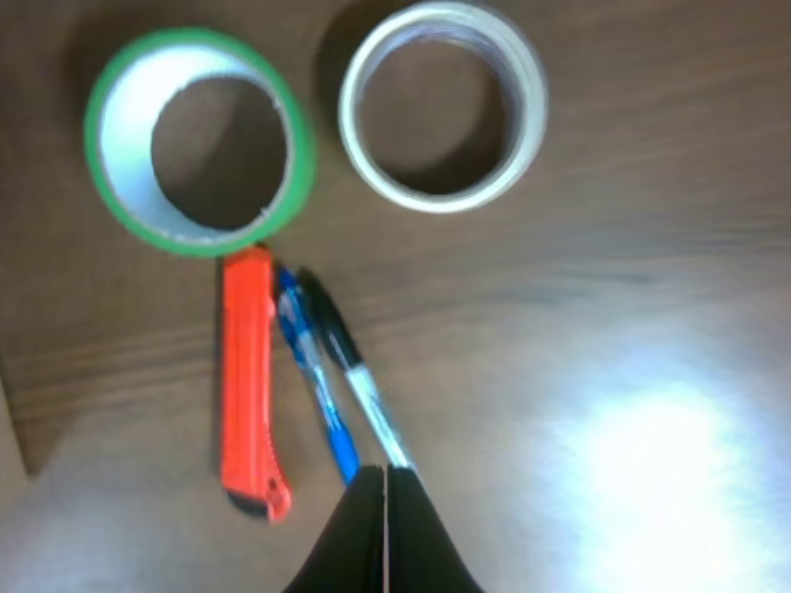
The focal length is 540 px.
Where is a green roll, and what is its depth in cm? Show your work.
Pixel: (182, 56)
Opposite edges: (143, 37), (247, 245)
Apparent size = sqrt((247 - 143)^2 + (245 - 37)^2) = 233 px
Actual size ≈ 9.1 cm
Depth = focal length * actual size / apparent size = 540 * 9.1 / 233 = 21.1 cm
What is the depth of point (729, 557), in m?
0.32
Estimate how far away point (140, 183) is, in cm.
25.0
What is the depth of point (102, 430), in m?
0.29
